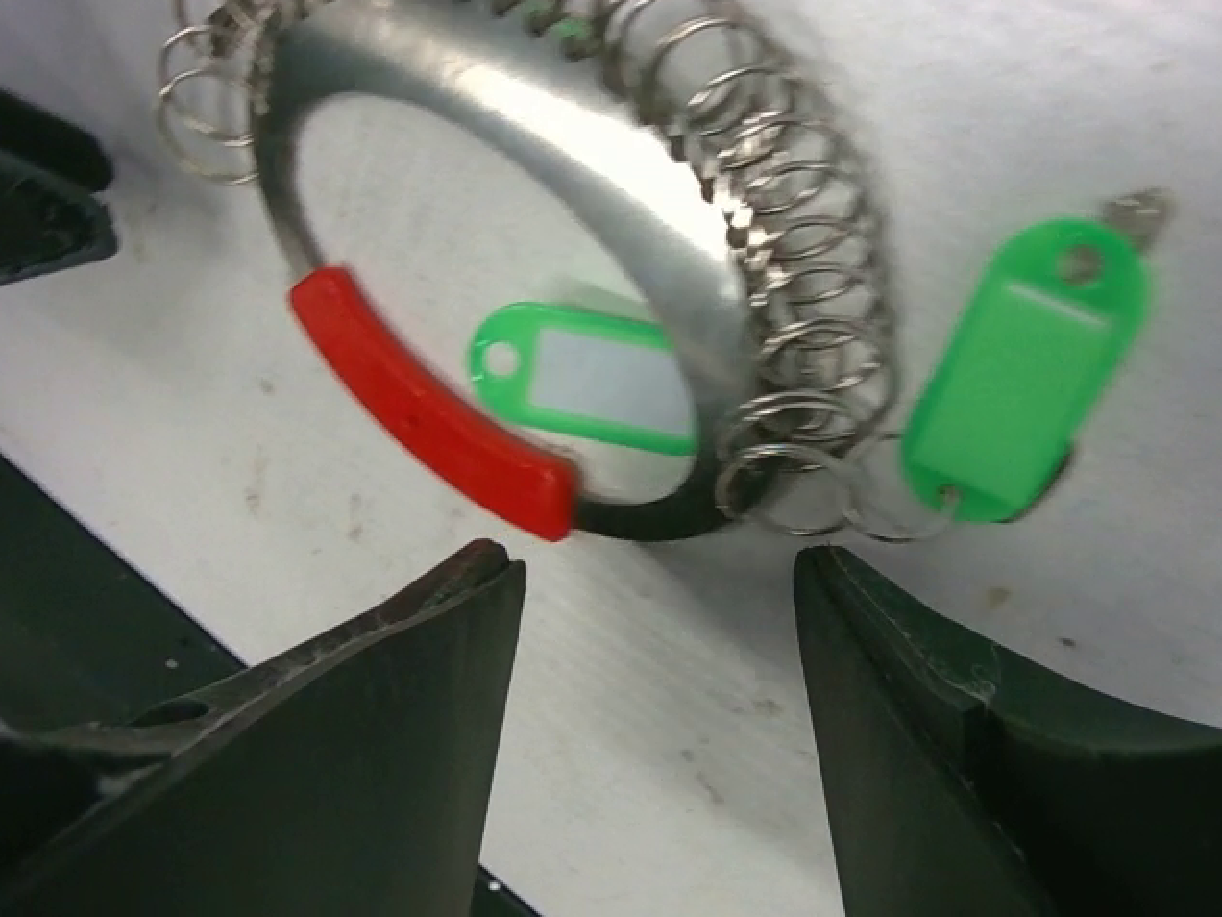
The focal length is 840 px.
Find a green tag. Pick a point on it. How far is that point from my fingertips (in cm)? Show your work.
Where the fingertips would meet: at (655, 556), depth ~ 14.9 cm
Green tag: at (1053, 316), depth ~ 11.7 cm
Forward = object depth - fingertip depth = 11.7 - 14.9 = -3.2 cm
Right of the fingertips ~ 5.7 cm
Down from the fingertips ~ -3.8 cm
Straight-line distance = sqrt(forward**2 + right**2 + down**2) = sqrt((-3.2)**2 + 5.7**2 + (-3.8)**2) = 7.6 cm
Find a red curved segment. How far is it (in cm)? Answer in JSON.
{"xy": [512, 475], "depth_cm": 17.0}
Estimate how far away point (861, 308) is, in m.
0.134
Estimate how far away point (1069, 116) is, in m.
0.113
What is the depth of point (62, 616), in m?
0.288
